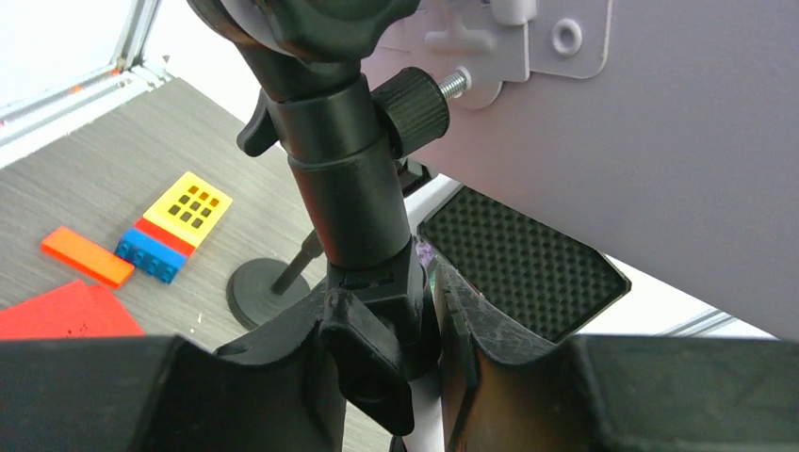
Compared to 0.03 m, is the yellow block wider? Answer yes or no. Yes.
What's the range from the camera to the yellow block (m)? Around 0.477 m.
